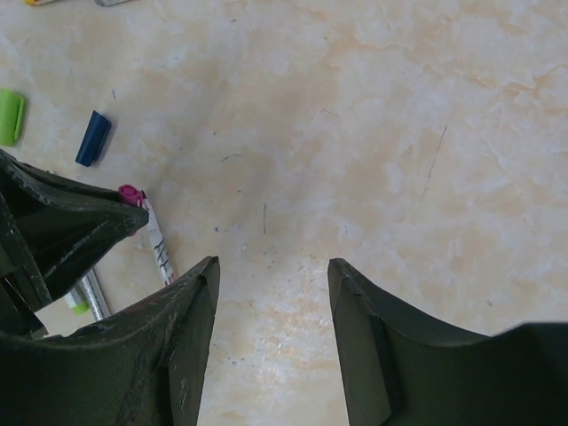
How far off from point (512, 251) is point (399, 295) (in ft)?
0.343

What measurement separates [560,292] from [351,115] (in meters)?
0.235

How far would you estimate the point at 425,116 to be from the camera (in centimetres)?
28.5

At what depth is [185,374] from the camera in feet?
0.306

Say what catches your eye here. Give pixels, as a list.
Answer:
- green cap (11,116)

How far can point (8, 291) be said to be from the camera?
159 millimetres

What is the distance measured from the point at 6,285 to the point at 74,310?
0.118 m

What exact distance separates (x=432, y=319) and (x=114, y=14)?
1.016ft

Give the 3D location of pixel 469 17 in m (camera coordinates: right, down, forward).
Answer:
(0.154, -0.165, 0.285)

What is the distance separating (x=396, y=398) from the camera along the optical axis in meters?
0.068

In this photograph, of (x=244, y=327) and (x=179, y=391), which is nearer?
(x=179, y=391)

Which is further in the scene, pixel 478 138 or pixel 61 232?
pixel 478 138

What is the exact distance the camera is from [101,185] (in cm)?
27.1

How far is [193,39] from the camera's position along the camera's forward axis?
273 millimetres

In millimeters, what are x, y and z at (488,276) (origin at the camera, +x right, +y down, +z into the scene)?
(173, 51, 291)

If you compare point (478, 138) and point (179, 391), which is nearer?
point (179, 391)

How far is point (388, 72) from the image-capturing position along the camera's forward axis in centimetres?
28.2

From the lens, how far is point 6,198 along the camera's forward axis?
15.1cm
